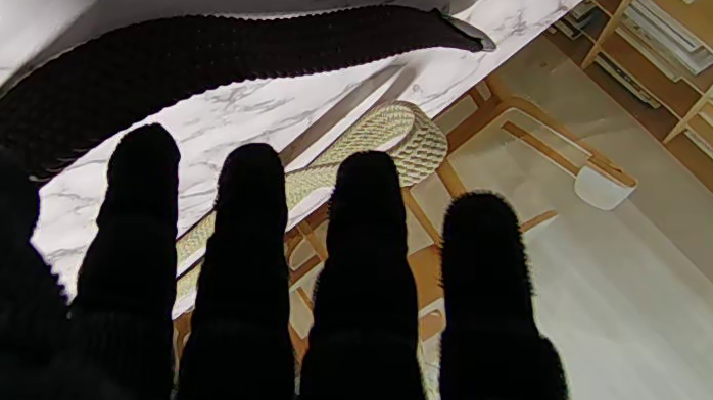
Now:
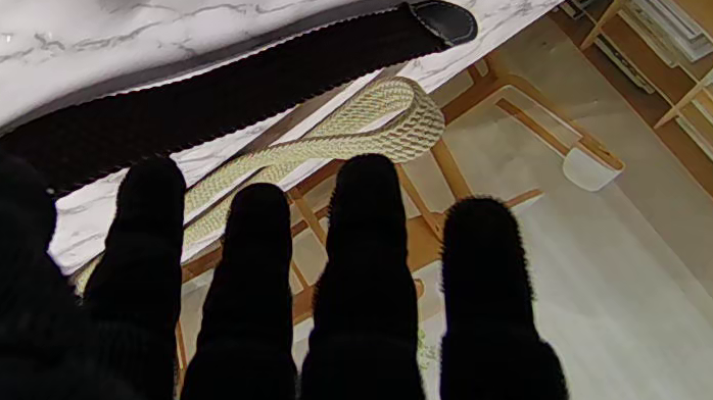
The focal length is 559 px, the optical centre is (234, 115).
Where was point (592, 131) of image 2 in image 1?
[602, 148]
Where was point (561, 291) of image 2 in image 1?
[584, 314]
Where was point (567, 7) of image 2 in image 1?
[563, 27]
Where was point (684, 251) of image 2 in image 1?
[708, 267]
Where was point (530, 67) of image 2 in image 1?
[533, 89]
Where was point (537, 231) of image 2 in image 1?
[554, 254]
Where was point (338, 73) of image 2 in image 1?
moved
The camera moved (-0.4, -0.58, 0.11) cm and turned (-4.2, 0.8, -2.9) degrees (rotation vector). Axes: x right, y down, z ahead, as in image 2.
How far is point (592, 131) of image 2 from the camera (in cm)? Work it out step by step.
In image 1: (602, 148)
Lens distortion: small
Corrected for the turn = (602, 148) rotated by (4.2, -0.8, 2.9) degrees = (589, 125)
Parallax in y = 125 - 131 = -6 px, too small to triangulate
Depth ≈ 61.5 cm
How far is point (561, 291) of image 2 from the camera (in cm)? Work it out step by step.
In image 1: (584, 314)
Lens distortion: small
Corrected for the turn = (584, 314) rotated by (4.2, -0.8, 2.9) degrees = (556, 284)
Parallax in y = 284 - 291 = -7 px, too small to triangulate
Depth ≈ 58.4 cm
